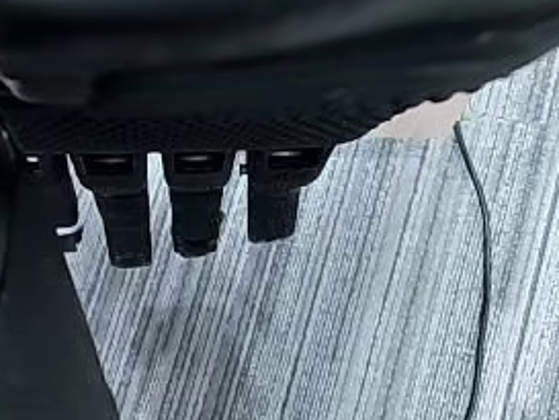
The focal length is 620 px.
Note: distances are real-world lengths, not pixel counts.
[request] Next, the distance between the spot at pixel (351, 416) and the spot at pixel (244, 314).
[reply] about 13.5 cm
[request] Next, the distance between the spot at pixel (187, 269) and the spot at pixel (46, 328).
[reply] about 55.0 cm
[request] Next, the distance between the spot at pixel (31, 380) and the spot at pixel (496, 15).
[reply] about 5.5 cm
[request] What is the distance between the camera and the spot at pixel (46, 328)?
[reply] about 6.5 cm
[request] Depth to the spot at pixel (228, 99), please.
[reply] about 6.3 cm
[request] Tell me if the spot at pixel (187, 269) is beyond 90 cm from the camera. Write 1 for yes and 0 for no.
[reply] 0
